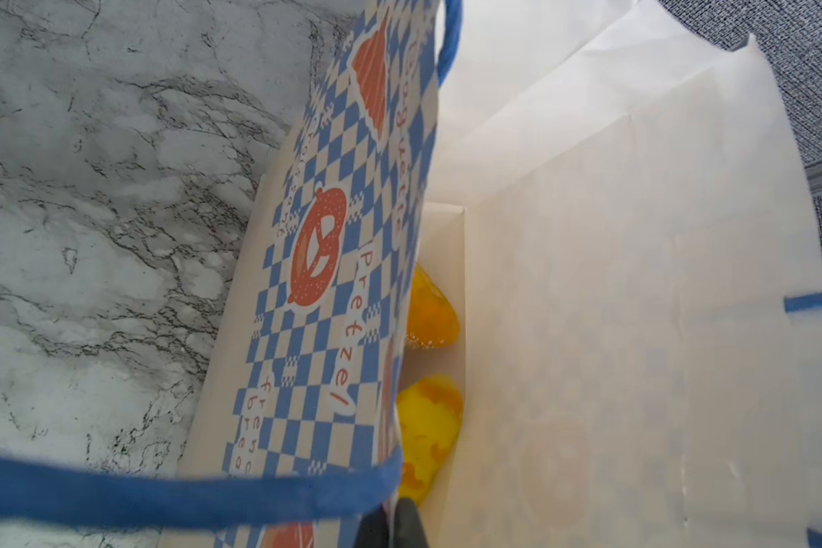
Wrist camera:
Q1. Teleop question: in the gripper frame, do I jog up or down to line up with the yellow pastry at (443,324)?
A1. down

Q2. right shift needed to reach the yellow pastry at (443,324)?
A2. yes

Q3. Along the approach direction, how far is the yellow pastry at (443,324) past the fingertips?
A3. 0.219m

